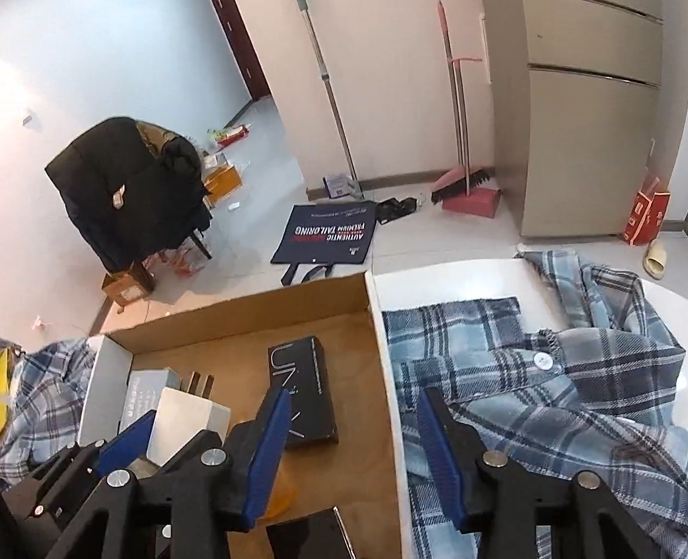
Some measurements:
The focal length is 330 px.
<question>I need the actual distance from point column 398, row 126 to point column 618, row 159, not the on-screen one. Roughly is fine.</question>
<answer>92 centimetres</answer>
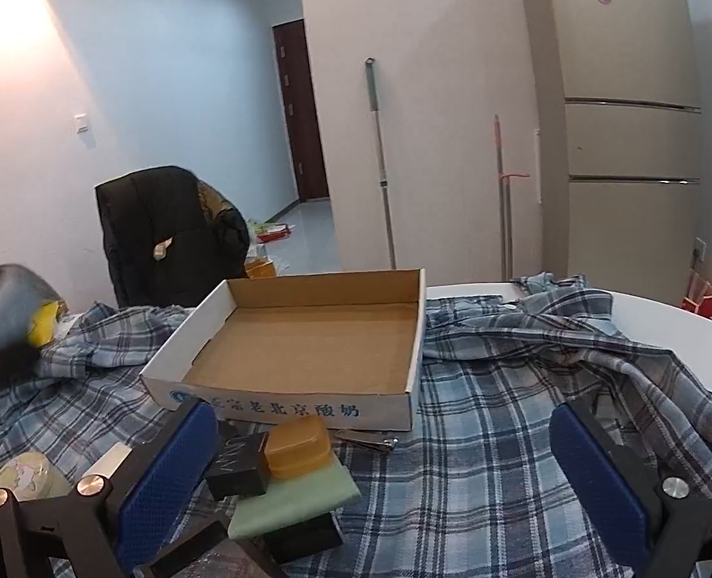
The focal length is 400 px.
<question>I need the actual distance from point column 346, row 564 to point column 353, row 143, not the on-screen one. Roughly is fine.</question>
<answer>165 centimetres</answer>
